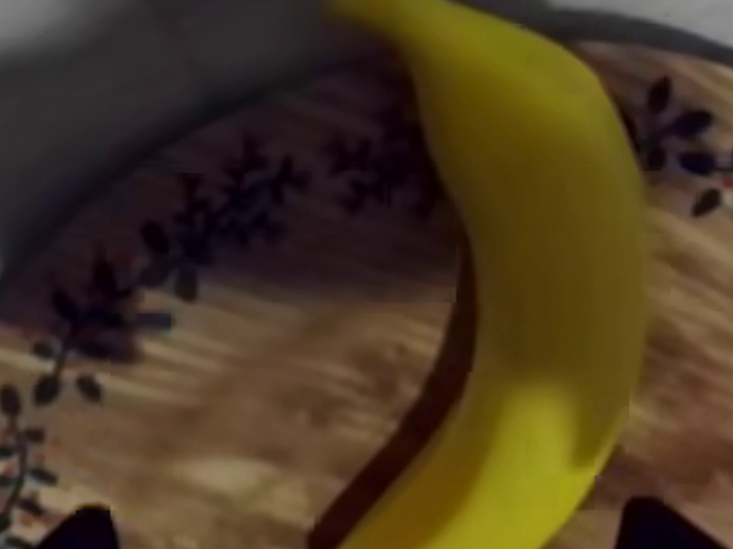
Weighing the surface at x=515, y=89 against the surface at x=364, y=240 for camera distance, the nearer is the surface at x=515, y=89.
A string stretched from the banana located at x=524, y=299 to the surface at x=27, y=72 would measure 111 mm.
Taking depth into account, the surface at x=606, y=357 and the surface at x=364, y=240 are 55 mm apart.
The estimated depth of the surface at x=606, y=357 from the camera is 161 mm.
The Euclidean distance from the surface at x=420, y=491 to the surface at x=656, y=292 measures 71 mm.
